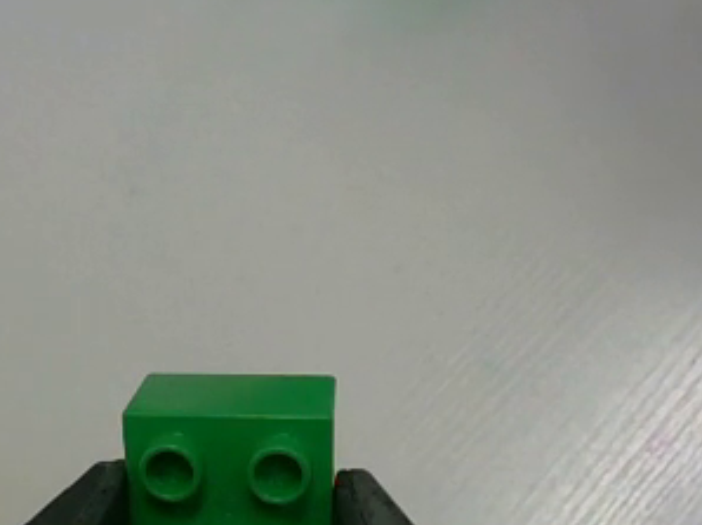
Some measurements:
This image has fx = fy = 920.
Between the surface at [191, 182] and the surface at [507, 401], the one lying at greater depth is the surface at [191, 182].
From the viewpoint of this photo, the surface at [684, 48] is 16.6 in away.
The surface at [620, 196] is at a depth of 15.5 in.
